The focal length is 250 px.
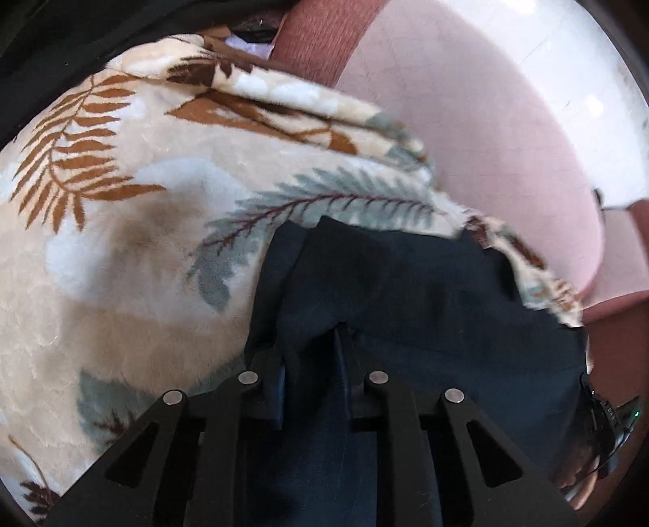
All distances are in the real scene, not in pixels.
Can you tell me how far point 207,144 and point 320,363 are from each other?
132mm

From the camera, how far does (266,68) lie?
13.6 centimetres

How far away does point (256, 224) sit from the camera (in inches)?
4.88

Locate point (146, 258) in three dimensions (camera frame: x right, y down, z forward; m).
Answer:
(-0.074, -0.003, 0.093)

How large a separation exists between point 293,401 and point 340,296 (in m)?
0.05

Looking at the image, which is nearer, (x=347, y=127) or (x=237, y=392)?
(x=237, y=392)

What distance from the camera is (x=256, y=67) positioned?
13.2cm

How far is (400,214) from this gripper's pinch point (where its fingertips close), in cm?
11.4

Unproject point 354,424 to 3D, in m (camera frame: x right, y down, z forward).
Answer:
(0.013, 0.051, 0.068)

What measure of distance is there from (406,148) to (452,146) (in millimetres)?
78

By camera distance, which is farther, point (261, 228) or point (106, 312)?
point (261, 228)

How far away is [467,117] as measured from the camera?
0.20 meters

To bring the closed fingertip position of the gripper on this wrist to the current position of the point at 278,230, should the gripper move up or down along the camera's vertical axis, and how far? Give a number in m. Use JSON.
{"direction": "up", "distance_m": 0.053}

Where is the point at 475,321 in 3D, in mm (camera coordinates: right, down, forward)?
(112, 39, 144)

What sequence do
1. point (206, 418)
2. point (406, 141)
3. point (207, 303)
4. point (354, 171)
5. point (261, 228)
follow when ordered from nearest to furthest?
point (206, 418), point (207, 303), point (261, 228), point (354, 171), point (406, 141)

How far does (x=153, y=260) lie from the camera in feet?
0.31

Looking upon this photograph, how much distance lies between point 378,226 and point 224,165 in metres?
0.11

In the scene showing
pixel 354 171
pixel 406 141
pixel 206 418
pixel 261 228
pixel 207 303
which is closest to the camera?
pixel 206 418

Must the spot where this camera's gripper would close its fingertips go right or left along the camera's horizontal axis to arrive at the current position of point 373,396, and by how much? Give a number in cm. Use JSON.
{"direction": "right", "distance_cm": 2.1}

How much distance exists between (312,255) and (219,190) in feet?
0.20

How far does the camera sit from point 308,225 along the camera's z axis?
138 mm

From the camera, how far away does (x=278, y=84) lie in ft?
0.47

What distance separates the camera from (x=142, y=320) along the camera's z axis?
8.5 centimetres

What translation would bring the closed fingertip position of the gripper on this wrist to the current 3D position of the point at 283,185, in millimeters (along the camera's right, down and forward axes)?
(-17, -81, 9)

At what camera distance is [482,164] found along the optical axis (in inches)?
8.97
